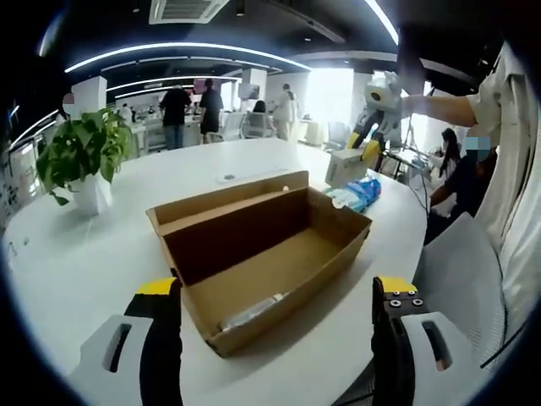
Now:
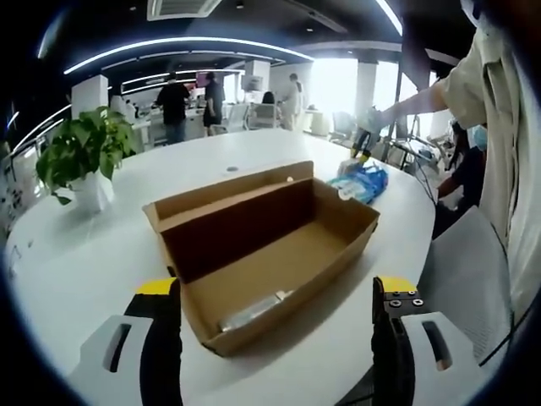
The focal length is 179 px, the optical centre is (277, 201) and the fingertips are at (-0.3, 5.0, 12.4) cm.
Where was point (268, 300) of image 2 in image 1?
[266, 302]
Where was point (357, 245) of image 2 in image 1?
[350, 251]
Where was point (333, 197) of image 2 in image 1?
[327, 205]
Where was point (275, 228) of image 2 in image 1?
[272, 235]
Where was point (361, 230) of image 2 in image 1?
[353, 237]
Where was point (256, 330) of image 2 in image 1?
[254, 330]
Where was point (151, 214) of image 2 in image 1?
[153, 218]
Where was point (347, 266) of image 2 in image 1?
[340, 271]
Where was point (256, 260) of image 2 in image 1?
[254, 265]
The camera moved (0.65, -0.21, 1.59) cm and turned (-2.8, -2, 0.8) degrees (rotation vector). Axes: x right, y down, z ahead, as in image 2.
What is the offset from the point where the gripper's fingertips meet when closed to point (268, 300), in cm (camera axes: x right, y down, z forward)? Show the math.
Same point in image 1: (266, 302)
Lens distortion: too large to triangulate
Depth by eye: about 19.1 cm
Right of the camera: about -1.0 cm
Down from the camera: about 11.9 cm
Offset = (right, down, depth) - fingertips = (-1.0, 11.9, 19.1) - (-0.3, 5.0, 12.4) = (-0.7, 6.9, 6.7) cm
If I closed now, would that point be between the fingertips? no
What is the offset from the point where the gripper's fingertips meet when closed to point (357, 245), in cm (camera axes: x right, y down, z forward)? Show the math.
Same point in image 1: (350, 251)
Lens distortion: small
Corrected for the turn = (350, 251) rotated by (2.8, 2, -0.8) degrees = (357, 241)
Shift in y = 241 - 245 = -4 px, too small to triangulate
Depth by eye: about 22.7 cm
Right of the camera: about 11.3 cm
Down from the camera: about 6.2 cm
Offset = (right, down, depth) - fingertips = (11.3, 6.2, 22.7) - (-0.3, 5.0, 12.4) = (11.6, 1.2, 10.3) cm
If I closed now, would that point be between the fingertips? no
